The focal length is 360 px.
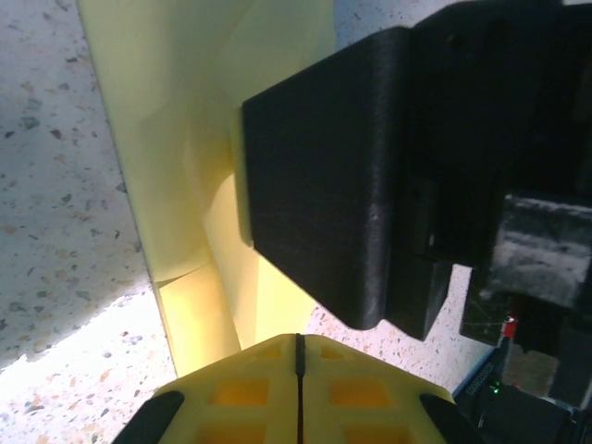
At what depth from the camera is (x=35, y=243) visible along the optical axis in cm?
9.2

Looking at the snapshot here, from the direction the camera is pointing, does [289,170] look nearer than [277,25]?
Yes

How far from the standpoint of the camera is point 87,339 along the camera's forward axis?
4.10 inches

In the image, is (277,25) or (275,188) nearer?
(275,188)

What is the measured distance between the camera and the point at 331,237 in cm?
6.9

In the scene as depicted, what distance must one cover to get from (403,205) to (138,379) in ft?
0.339

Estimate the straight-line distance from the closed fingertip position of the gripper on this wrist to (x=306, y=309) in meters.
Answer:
0.070

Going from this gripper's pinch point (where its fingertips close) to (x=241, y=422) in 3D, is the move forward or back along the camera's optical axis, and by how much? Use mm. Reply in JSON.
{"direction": "back", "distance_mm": 35}

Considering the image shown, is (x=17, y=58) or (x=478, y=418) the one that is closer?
(x=17, y=58)

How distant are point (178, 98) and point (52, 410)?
97 mm

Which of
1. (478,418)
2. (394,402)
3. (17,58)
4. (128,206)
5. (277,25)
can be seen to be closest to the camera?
(394,402)

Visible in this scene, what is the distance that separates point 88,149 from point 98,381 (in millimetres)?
69

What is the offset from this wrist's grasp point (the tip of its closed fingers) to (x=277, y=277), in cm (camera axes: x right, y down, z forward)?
(-0.9, -1.1, 5.5)

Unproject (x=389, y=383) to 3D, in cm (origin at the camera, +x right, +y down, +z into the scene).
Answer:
(1.8, 3.0, 6.7)

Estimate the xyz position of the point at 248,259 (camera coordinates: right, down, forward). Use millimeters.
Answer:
(-18, 14, 137)

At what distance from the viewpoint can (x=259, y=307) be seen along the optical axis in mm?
145

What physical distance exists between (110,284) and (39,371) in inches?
1.12

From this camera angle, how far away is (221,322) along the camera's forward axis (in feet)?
0.439

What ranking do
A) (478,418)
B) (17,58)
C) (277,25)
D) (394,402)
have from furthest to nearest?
(478,418)
(277,25)
(17,58)
(394,402)

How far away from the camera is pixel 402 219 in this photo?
0.065 m

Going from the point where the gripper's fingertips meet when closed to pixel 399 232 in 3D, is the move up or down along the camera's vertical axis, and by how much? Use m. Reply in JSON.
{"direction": "up", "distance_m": 0.032}

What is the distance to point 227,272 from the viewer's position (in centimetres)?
13.2

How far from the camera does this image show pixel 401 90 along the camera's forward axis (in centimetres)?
5.8

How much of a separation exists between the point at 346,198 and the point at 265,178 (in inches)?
0.90

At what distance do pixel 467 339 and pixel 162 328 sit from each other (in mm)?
267

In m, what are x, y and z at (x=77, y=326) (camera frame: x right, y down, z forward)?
(-0.062, 0.030, 0.102)

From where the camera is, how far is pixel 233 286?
0.135m
